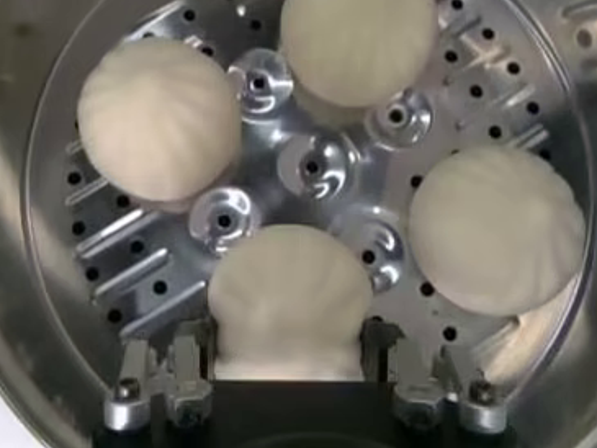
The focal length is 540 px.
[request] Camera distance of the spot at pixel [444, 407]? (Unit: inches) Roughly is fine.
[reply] The camera is 6 in from the spot at pixel [444, 407].
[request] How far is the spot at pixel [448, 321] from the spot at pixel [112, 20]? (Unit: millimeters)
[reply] About 229 mm apart.
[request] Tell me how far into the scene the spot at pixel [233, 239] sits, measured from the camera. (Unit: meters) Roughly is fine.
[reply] Depth: 0.26 m.
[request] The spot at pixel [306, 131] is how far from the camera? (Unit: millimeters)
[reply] The depth is 272 mm.
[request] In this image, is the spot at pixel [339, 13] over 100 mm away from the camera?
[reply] Yes.
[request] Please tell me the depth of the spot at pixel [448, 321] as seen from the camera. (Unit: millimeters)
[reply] 265 mm from the camera.
